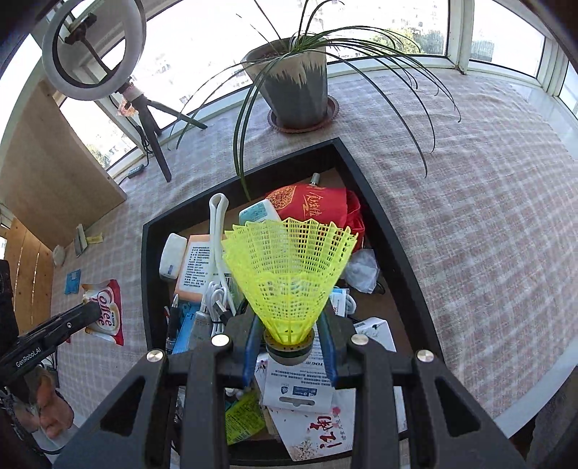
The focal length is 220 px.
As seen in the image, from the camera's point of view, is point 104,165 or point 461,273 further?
point 104,165

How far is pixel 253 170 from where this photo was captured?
279 mm

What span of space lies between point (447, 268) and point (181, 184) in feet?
1.480

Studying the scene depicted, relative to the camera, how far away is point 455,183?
24.9 centimetres

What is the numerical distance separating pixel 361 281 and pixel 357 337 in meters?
0.132

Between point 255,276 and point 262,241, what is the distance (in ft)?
0.065

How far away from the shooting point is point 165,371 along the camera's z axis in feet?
0.198

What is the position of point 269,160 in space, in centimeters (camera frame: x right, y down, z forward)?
(-3.2, -13.1, 34.3)

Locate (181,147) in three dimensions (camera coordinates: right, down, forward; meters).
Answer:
(-0.247, -0.216, 0.438)

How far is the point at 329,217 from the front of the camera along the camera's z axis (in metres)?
0.203

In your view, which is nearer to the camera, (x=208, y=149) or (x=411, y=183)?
(x=411, y=183)

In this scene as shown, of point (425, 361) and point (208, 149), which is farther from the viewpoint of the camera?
point (208, 149)

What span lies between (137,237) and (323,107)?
423 mm

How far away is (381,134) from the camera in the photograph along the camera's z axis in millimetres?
312

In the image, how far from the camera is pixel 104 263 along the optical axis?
37.9 centimetres

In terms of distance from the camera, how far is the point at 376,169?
0.289m

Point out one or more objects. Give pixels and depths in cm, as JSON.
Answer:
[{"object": "tray", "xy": [379, 217], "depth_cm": 21.3}]

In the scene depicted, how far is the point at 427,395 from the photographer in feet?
0.147
